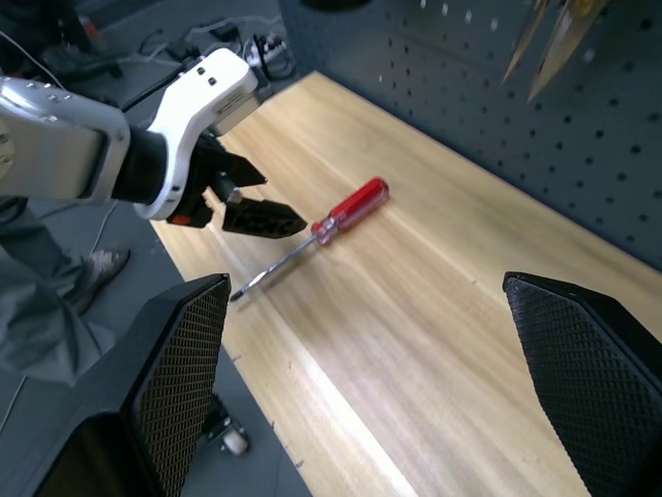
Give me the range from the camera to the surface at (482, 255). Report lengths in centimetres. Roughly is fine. 34
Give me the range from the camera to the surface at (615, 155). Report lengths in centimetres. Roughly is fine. 27
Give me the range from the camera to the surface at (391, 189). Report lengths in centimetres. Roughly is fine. 41
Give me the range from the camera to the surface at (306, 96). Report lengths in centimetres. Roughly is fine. 56
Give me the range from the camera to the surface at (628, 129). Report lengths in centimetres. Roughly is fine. 25
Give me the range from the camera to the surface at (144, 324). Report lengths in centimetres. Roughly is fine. 7
